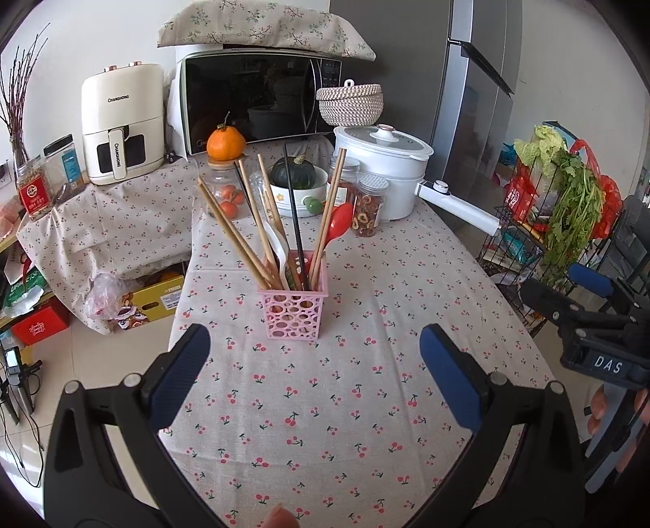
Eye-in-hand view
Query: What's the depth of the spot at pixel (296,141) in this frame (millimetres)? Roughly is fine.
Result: ~704 mm
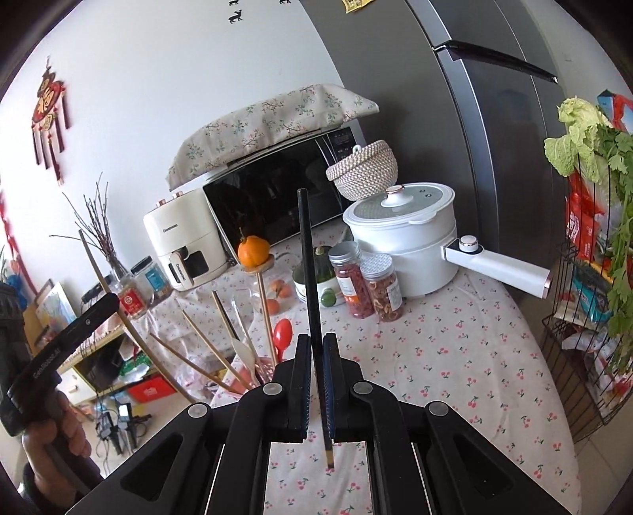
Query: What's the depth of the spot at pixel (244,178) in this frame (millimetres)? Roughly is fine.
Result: ~579 mm
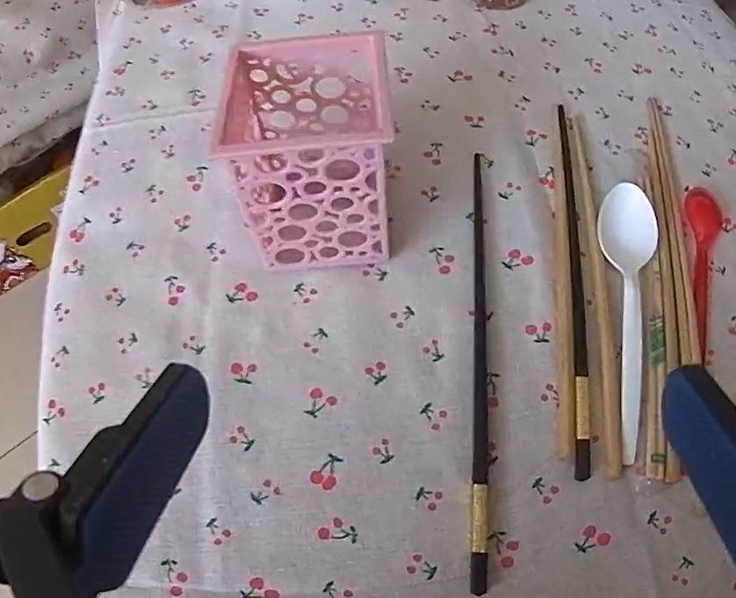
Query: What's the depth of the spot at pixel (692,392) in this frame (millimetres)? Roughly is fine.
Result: ~90 mm
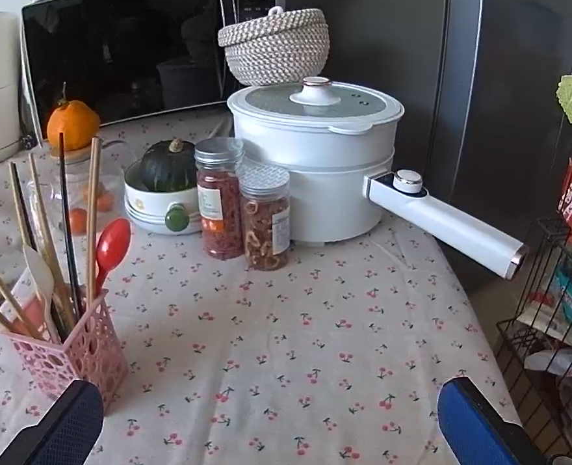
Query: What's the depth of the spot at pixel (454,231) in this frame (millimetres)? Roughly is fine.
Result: ~404 mm
